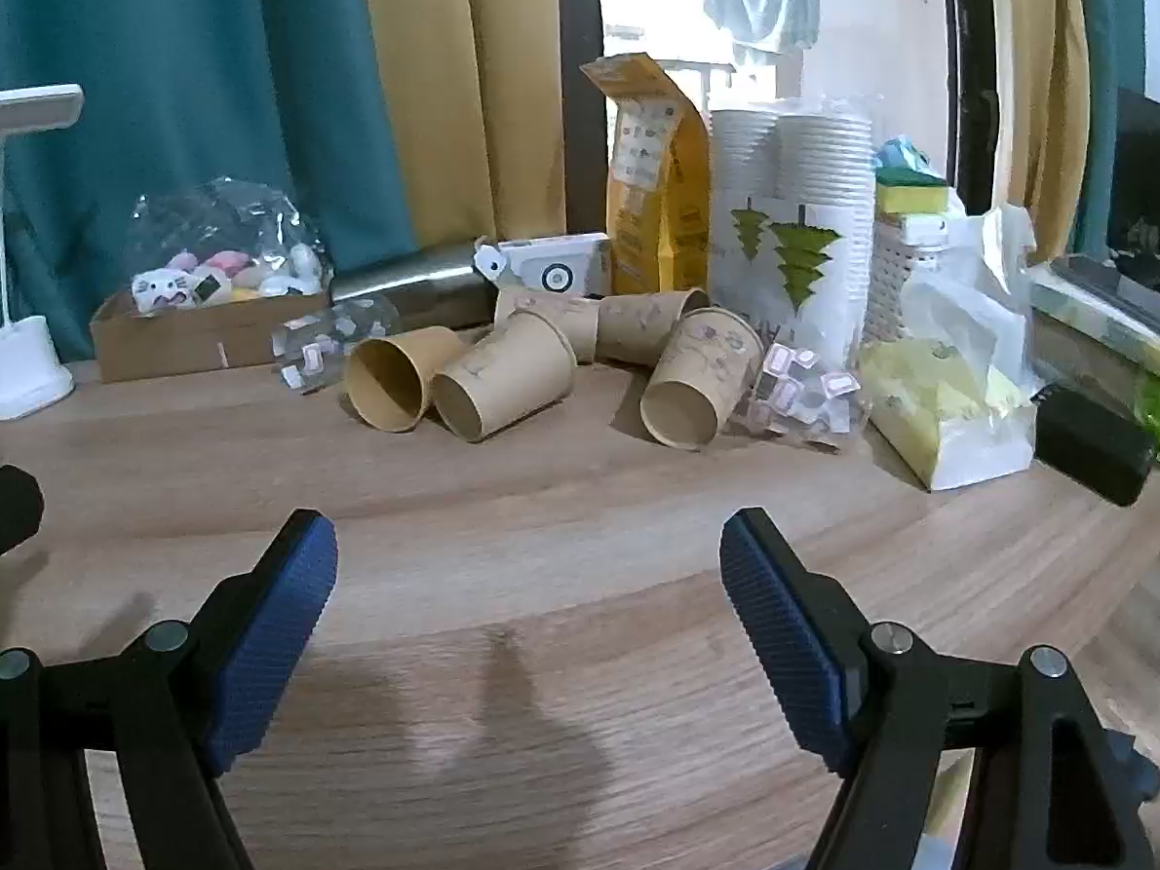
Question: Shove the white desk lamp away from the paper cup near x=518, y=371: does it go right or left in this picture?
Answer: left

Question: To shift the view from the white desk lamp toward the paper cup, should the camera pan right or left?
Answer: right

